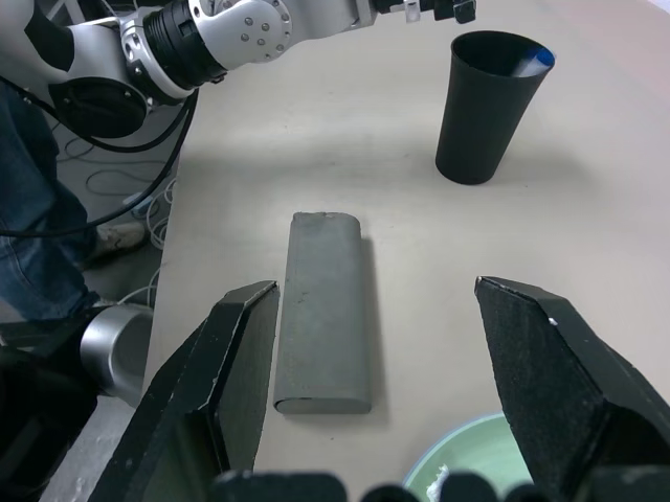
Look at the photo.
the spot at (405, 282) → the spot at (280, 277) length (cm): 9.8
the spot at (28, 18) → the spot at (191, 311) length (cm): 21.4
the spot at (75, 359) → the spot at (401, 274) length (cm): 31.0
camera-to-spot at (280, 277) distance (cm): 32.3
distance camera to the spot at (405, 282) (cm): 32.3
distance from camera to the spot at (28, 18) (cm): 25.7
